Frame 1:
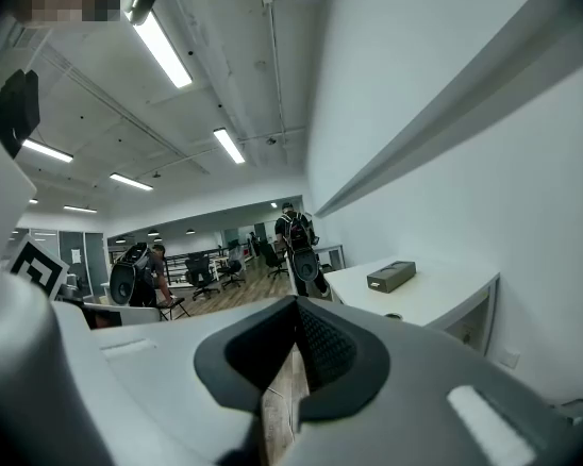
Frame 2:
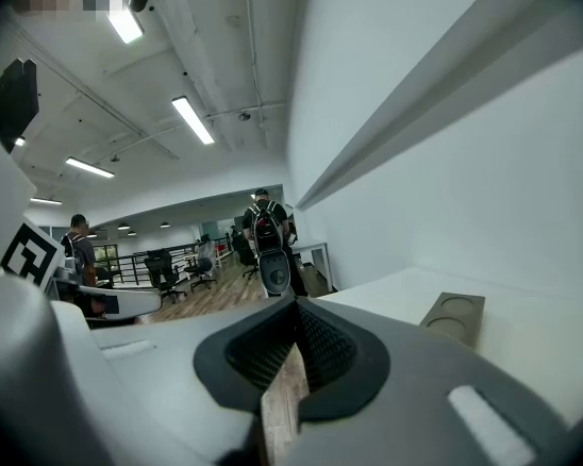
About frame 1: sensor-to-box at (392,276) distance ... 2ft
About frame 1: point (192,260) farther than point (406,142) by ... 9ft
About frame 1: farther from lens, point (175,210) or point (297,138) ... Point (175,210)
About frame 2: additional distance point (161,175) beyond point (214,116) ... 4ft
